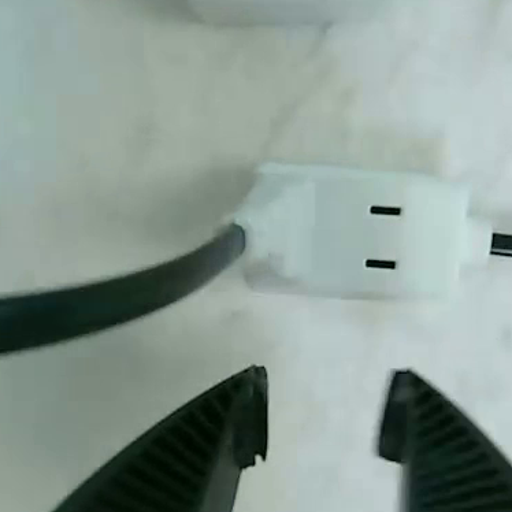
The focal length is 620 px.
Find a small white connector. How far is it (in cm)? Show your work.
Location: (341, 232)
Opposite edges: (241, 224), (489, 243)
Apparent size = √((489 - 241)² + (243 - 224)²) = 249 px
Physical size ≈ 5.9 cm
Depth = focal length × physical size / apparent size = 620 × 5.9 / 249 = 14.7 cm
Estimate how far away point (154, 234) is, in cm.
15.6
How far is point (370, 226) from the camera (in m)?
0.137
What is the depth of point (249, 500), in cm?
16.8
